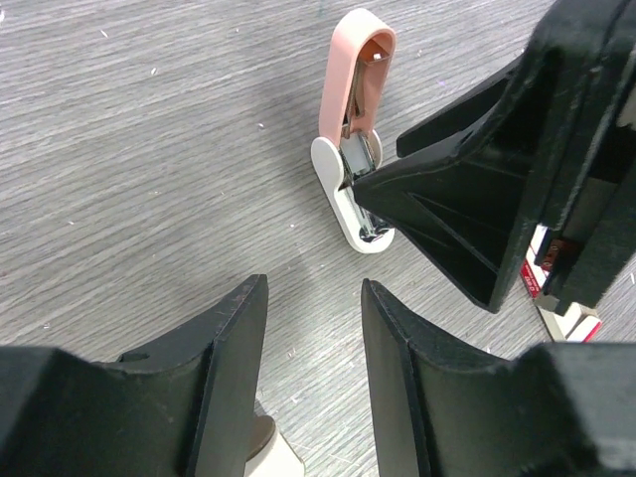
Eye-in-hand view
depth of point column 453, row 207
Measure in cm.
It's about 14.0 centimetres away.
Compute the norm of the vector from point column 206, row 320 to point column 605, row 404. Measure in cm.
I get 8.4 centimetres.
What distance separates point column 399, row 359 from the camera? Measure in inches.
3.1 inches.
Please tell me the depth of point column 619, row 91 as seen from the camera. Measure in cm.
Its depth is about 7.0 centimetres.
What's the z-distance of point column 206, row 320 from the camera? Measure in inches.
About 3.8 inches from the camera.
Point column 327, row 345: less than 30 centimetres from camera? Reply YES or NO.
YES.
